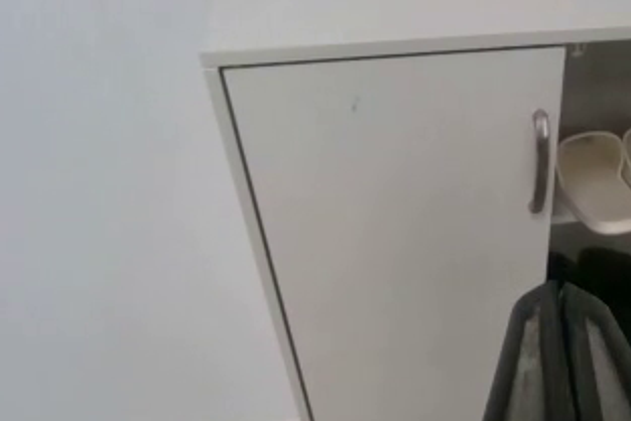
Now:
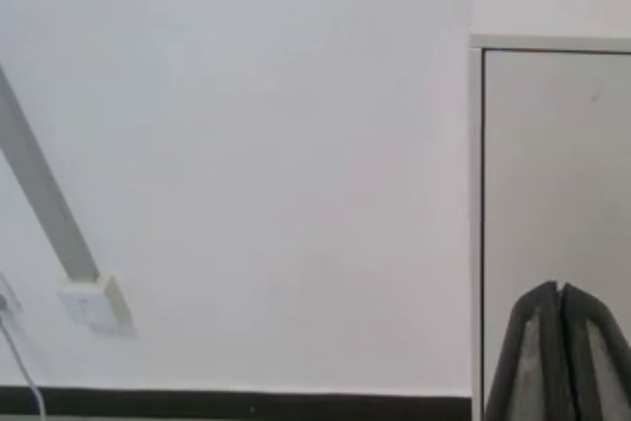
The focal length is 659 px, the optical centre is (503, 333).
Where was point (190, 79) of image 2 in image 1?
out of view
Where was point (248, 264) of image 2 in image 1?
[31, 328]
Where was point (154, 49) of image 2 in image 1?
out of view
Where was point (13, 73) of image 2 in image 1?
out of view
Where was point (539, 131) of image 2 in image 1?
[299, 148]
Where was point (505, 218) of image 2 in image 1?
[285, 243]
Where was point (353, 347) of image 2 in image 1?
[178, 396]
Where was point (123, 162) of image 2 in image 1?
out of view
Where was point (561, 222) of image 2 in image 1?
[348, 238]
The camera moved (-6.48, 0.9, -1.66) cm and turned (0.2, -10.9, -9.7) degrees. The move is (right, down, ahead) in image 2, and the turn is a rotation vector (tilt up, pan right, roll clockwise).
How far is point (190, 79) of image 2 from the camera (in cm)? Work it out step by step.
In image 1: out of view, so can't triangulate
Estimated depth ≈ 83.4 cm
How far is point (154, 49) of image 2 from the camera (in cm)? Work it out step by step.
In image 1: out of view, so can't triangulate
Estimated depth ≈ 80.8 cm
